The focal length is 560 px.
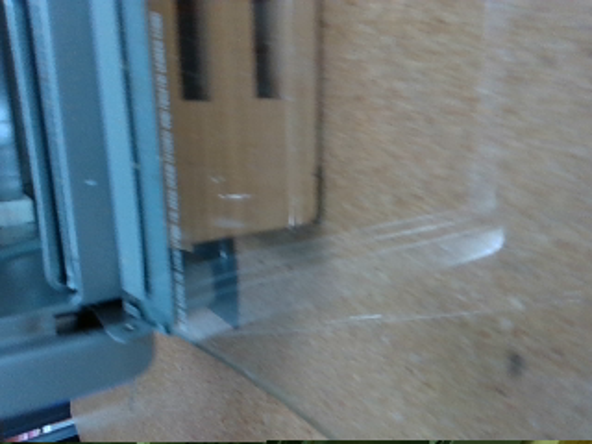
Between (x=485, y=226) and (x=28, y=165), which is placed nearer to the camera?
(x=485, y=226)

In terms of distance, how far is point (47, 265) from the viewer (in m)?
0.169

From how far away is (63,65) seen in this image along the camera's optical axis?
15.2 cm

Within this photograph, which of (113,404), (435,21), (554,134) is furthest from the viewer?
(113,404)

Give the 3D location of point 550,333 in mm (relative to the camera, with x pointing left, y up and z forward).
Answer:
(-58, -27, 136)

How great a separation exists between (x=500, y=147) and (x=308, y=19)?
0.267 feet

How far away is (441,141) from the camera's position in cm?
15.4

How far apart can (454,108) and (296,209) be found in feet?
0.230

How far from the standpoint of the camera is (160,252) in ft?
0.509

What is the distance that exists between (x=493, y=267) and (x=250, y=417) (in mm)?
181

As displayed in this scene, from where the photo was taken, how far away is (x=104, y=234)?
16.5 centimetres

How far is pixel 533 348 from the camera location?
140 mm

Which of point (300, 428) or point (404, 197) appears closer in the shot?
point (404, 197)

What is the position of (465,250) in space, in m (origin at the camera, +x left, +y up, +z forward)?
(-0.043, -0.008, 0.153)

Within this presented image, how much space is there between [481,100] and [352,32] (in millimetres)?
54

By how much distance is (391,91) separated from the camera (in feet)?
0.546

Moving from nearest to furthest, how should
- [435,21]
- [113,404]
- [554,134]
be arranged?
[554,134] < [435,21] < [113,404]

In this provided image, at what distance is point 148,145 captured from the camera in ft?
0.487

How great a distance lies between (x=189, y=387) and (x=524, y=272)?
0.264m

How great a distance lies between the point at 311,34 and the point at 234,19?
0.028 meters

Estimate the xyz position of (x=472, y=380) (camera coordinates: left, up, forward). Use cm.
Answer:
(-4.6, -4.4, 15.8)

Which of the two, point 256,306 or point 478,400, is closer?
point 478,400

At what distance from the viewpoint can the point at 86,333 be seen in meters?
0.164
